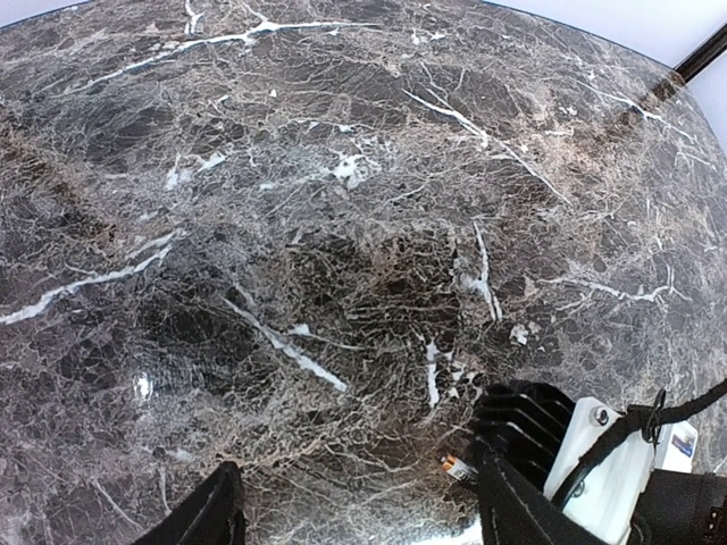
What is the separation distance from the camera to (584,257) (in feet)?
0.92

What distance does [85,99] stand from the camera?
0.23m

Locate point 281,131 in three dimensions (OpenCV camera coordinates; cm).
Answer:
(-5.0, -9.9, 25.5)

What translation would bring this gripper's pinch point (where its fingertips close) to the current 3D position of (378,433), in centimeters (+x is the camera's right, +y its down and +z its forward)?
(1.2, 3.7, 11.7)

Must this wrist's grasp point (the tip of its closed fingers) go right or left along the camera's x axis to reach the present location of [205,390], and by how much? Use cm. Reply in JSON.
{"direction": "left", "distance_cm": 8.4}

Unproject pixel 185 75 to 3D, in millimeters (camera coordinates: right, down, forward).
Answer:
(-130, -153, 255)

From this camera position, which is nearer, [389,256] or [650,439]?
[650,439]

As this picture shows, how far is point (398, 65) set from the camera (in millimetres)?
299

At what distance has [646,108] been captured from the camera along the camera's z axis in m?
0.40

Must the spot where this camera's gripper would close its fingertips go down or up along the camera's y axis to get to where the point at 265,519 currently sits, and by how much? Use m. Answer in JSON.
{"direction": "down", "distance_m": 0.081}

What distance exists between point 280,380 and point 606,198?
0.32m

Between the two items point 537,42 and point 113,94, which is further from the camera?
point 537,42

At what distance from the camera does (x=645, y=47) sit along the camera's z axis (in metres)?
0.47

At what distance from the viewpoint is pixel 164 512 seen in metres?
0.17

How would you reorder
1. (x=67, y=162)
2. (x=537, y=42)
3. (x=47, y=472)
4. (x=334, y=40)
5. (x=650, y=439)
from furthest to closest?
1. (x=537, y=42)
2. (x=334, y=40)
3. (x=67, y=162)
4. (x=47, y=472)
5. (x=650, y=439)

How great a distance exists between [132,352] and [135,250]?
0.06 meters

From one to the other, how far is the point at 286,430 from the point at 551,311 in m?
0.20

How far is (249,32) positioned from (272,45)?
2.8 centimetres

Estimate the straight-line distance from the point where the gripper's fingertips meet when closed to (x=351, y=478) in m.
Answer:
0.12

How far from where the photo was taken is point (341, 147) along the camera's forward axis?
261mm

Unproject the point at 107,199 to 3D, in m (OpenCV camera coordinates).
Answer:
(-0.160, -0.049, 0.215)

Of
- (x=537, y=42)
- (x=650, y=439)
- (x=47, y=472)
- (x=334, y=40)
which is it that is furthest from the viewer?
(x=537, y=42)

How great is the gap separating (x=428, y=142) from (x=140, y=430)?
10.73 inches

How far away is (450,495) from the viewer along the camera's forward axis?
205 mm

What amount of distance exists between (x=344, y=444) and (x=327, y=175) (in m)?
0.17

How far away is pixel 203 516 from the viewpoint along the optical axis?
0.210ft

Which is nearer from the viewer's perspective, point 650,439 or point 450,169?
point 650,439
